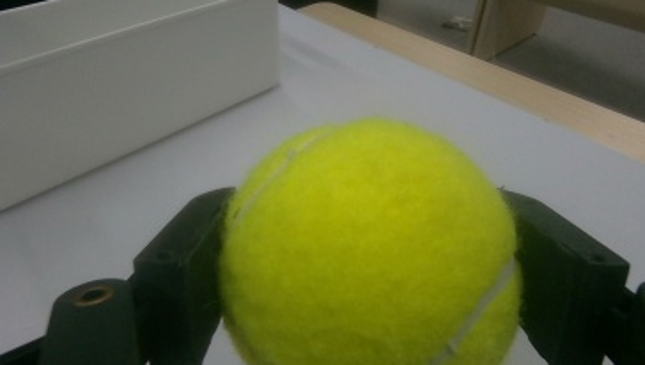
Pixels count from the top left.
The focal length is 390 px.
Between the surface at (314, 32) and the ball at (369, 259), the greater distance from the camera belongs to the surface at (314, 32).
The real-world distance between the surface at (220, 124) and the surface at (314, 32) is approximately 19.9 cm.
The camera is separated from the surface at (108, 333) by 5.6 cm.
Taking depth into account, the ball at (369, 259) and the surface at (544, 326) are 3.9 cm apart.
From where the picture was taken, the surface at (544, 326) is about 7.5 cm away.
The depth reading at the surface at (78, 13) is 31.0 cm.
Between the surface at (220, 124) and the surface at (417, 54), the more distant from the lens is the surface at (417, 54).
